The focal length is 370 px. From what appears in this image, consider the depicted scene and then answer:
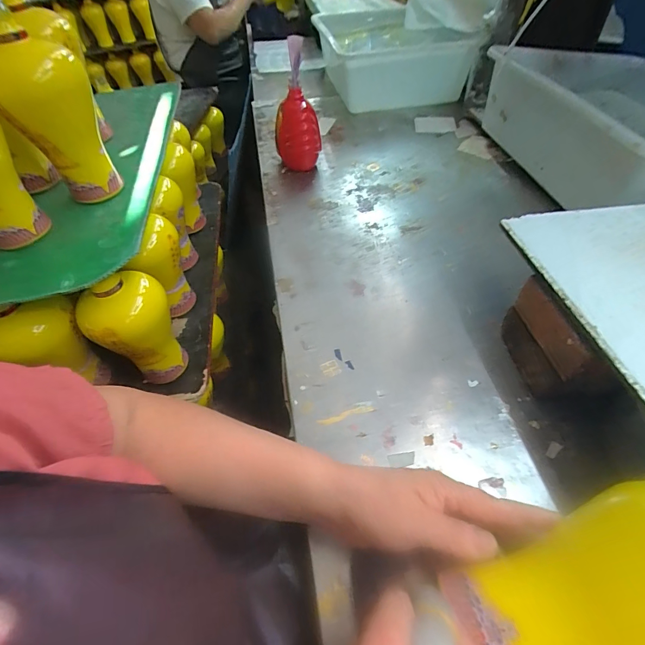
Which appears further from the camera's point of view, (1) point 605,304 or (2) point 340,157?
(2) point 340,157

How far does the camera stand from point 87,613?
0.574 ft

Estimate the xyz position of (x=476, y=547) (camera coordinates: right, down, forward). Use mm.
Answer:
(105, 153, 253)

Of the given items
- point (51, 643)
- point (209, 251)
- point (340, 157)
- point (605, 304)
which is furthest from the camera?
point (340, 157)

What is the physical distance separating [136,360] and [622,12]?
121.7 cm

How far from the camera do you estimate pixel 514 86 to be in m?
0.701

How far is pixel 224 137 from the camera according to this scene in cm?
128.5

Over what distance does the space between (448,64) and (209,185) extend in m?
0.670

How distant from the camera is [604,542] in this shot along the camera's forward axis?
0.218 metres

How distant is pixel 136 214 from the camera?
470 mm

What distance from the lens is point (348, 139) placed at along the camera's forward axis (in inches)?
35.31

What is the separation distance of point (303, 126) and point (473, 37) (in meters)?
0.498

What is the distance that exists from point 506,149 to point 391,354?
591 mm

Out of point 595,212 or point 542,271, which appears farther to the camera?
point 595,212

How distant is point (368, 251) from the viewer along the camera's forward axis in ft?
2.080

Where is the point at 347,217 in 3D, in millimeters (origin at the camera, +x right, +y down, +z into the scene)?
(46, -195, 693)

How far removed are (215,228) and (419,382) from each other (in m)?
0.565

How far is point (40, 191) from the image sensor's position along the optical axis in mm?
504

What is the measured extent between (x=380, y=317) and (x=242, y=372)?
0.476 meters

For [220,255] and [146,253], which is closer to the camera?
[146,253]

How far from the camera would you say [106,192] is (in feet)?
1.601

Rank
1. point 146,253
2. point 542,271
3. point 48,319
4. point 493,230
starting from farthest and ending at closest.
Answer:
point 493,230
point 146,253
point 48,319
point 542,271

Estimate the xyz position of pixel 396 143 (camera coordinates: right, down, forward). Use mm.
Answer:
(175, -423, 876)
